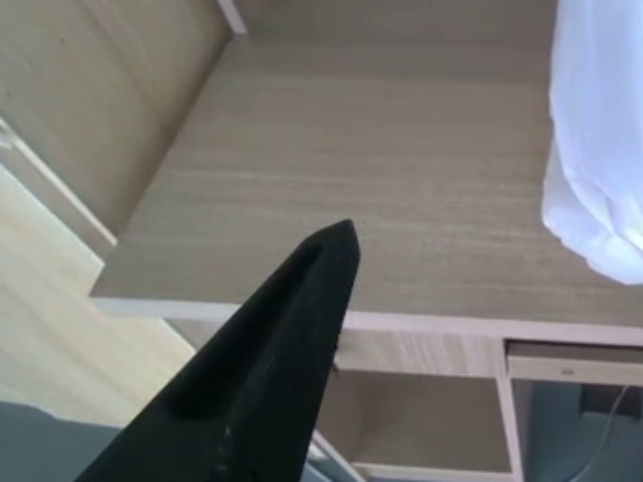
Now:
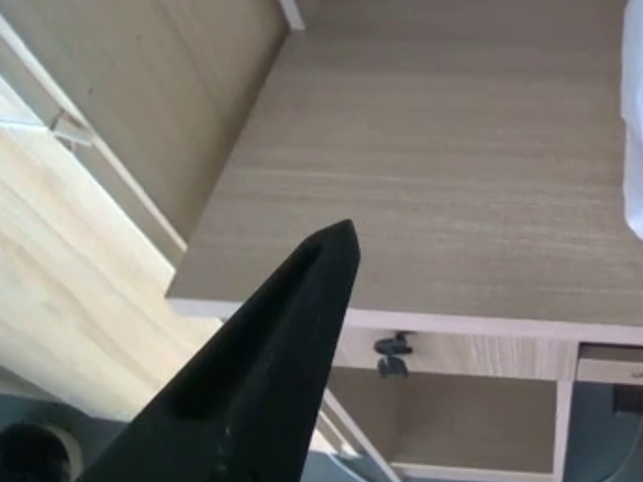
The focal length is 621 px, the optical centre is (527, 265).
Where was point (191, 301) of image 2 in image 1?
[116, 300]
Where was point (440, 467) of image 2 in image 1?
[402, 467]
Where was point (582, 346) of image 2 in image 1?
[507, 343]
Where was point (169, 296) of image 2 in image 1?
[93, 295]
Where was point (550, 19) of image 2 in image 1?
[489, 22]
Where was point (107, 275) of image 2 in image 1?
[47, 276]
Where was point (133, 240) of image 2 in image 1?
[66, 240]
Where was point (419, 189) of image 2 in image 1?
[346, 189]
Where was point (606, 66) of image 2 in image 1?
[541, 67]
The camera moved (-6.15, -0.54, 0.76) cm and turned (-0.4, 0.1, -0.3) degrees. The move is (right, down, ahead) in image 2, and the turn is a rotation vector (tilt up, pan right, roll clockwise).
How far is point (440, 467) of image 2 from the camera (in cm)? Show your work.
Same point in image 1: (402, 467)
Lens distortion: small
Corrected for the turn = (402, 467) rotated by (0.4, -0.1, 0.3) degrees = (400, 462)
Parallax in x = 400 - 440 = -40 px
Pixels from centre = 400 - 527 = -127 px
Depth = (focal length * move right - pixels from centre * move ahead) / parallax = (621 * (-6.15) - (-127) * 0.76) / (-40) = (-3819.15 - (-96.52)) / (-40) = -3722.63 / (-40) = 93.1 cm
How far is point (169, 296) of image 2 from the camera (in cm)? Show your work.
Same point in image 1: (93, 295)
Lens distortion: small
Corrected for the turn = (93, 295) rotated by (0.4, -0.1, 0.3) degrees = (91, 288)
Parallax in x = 91 - 169 = -78 px
Pixels from centre = 91 - 527 = -436 px
Depth = (focal length * move right - pixels from centre * move ahead) / parallax = (621 * (-6.15) - (-436) * 0.76) / (-78) = (-3819.15 - (-331.36)) / (-78) = -3487.79 / (-78) = 44.7 cm
